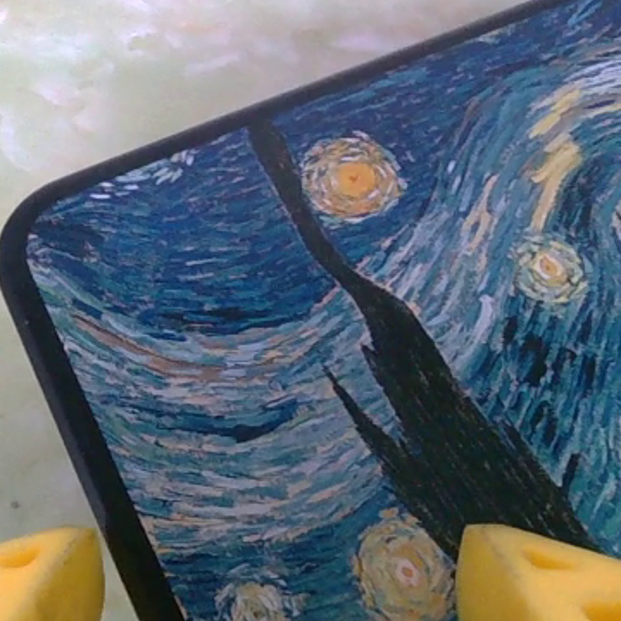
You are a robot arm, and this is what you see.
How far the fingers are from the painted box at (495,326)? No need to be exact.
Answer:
5 centimeters.
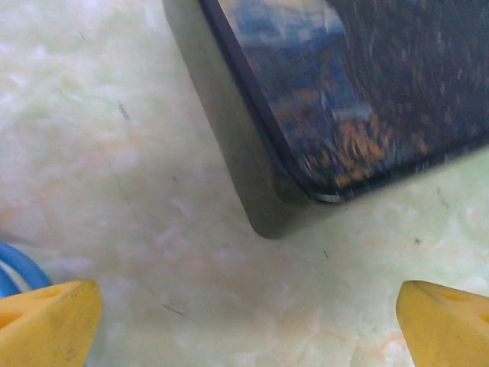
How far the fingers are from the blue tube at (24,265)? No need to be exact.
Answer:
11 centimeters.
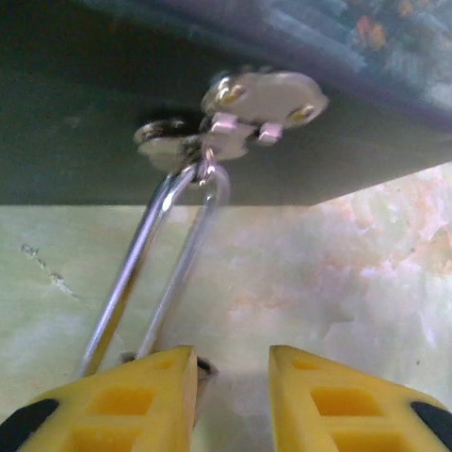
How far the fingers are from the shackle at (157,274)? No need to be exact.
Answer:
4 centimeters.
